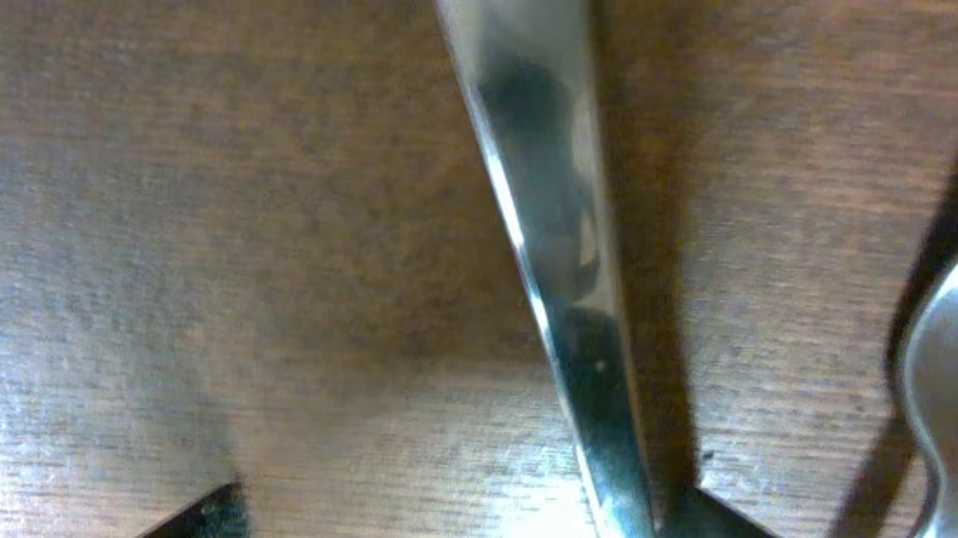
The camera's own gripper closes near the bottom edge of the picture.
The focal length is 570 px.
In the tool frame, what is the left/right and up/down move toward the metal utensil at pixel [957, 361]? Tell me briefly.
2.9 inches to the right and 1.2 inches up, roughly.
